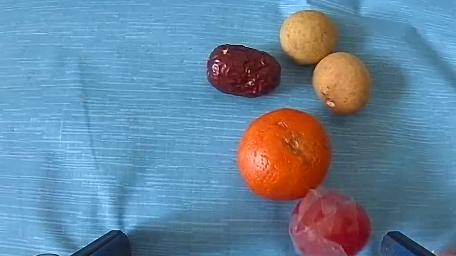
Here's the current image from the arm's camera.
Input: Suppose something hits the red date on the side opposite the red wrapped fruit near column 330, row 226. Does the red date move right or left in the image?
Output: Right.
Input: From the camera's view, the red wrapped fruit near column 330, row 226 is not on which side of the red date: left or right?
Output: Left.
Input: If the image were displayed upside down on a monitor, which of the red date or the red wrapped fruit near column 330, row 226 would a viewer see further down the screen?
Output: The red date.
Input: If the image is read out row by row starting from the top, is the red date reached before the red wrapped fruit near column 330, row 226?
Output: Yes.
